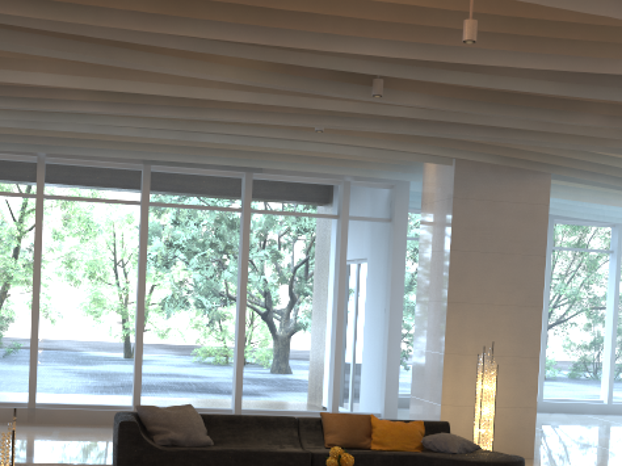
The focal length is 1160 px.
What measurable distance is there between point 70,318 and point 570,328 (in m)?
9.84

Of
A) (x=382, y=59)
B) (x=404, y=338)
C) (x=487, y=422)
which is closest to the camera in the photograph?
(x=382, y=59)

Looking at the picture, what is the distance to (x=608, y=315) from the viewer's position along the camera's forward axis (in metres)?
21.5

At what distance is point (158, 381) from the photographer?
624 inches

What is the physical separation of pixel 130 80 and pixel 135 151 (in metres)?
5.09

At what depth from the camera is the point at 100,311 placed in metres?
15.7

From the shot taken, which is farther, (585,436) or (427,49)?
(585,436)

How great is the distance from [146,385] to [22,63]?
6.84 meters

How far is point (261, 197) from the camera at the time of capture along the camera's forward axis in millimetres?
16291

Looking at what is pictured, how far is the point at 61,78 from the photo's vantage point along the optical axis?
10.1 meters

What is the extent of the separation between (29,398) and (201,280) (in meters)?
2.80

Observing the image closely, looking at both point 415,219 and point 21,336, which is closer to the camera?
point 21,336

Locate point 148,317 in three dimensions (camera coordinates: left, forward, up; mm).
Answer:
(2212, 15884, -1149)

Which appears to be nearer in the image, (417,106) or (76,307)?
(417,106)

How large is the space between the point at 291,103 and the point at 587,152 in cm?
515

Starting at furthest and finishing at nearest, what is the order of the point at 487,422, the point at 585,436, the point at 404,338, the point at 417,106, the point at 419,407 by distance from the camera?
the point at 404,338, the point at 585,436, the point at 419,407, the point at 487,422, the point at 417,106

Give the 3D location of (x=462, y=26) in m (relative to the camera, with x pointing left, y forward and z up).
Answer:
(-1.02, 7.98, 1.37)

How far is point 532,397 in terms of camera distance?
46.5 ft

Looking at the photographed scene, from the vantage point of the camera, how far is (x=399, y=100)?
995cm

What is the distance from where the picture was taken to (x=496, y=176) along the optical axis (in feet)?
46.6

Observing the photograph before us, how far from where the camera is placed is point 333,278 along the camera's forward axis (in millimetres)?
16453

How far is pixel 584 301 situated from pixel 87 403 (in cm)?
999

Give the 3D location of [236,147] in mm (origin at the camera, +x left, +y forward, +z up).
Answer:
(938, 14972, 1065)
